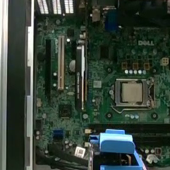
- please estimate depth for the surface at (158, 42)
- 470 mm
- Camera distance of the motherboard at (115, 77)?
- 461 mm
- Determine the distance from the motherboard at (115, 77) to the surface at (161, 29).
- 114 mm
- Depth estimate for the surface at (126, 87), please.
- 454 mm
